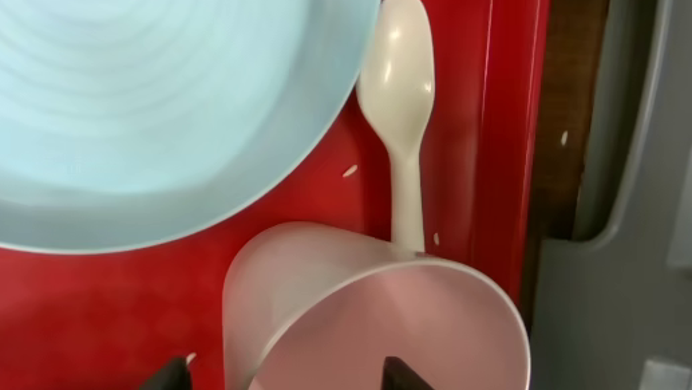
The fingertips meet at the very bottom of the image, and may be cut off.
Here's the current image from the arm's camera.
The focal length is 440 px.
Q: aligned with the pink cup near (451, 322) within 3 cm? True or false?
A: false
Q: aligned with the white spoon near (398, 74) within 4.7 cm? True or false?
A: false
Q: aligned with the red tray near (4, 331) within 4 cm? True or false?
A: false
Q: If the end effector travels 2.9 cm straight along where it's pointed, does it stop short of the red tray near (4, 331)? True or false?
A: true
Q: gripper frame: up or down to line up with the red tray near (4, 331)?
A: It's down.
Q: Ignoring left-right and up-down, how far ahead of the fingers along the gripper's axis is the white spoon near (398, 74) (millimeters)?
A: I'd say 96 mm.
